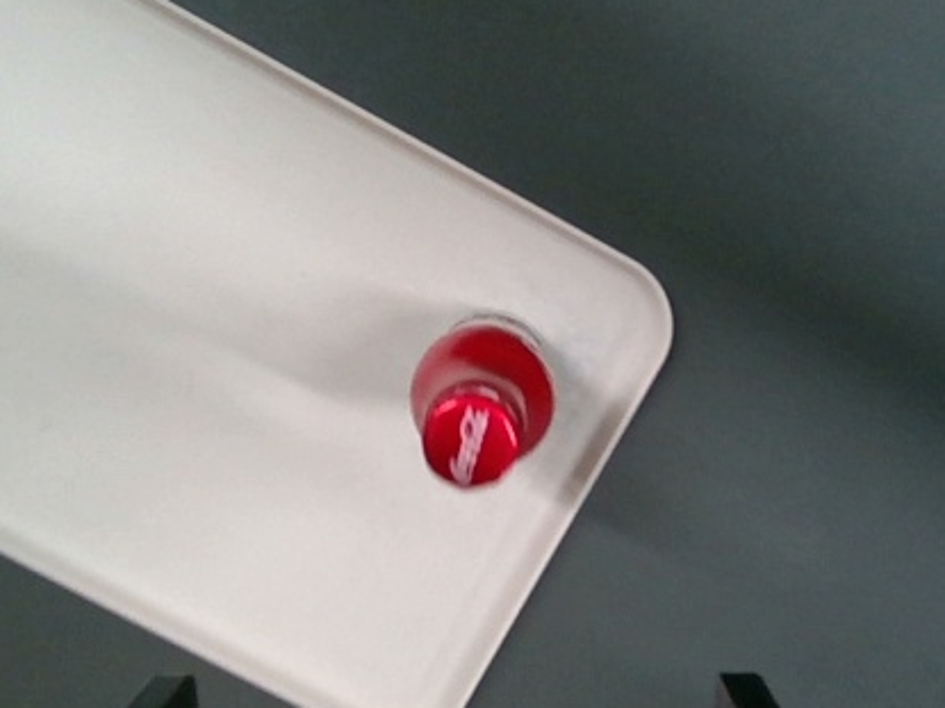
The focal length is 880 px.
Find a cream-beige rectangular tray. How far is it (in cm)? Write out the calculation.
Location: (110, 297)
Endpoints: (52, 577), (323, 92)
Apparent span = √((323 − 52)² + (577 − 92)²) = 556 px
True span ≈ 26.9 cm
Distance from the camera = focal length × true span / apparent span = 880 × 26.9 / 556 = 42.6 cm
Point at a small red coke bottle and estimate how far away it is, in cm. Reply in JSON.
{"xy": [483, 383], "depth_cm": 24.9}
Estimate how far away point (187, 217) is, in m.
0.404
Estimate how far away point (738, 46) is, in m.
0.395
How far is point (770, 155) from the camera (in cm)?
40.3
